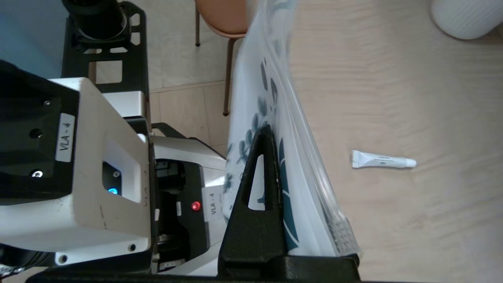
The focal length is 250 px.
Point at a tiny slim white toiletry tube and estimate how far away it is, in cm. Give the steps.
Location: (364, 159)
Edges: (351, 158), (411, 158)
Size in pixels = 411 − 351 = 60 px
Real size ≈ 7.1 cm
Depth = focal length × real size / size in pixels = 250 × 7.1 / 60 = 29.6 cm
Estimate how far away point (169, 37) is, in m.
1.298
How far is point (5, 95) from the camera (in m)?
0.188
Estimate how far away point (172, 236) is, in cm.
76.6
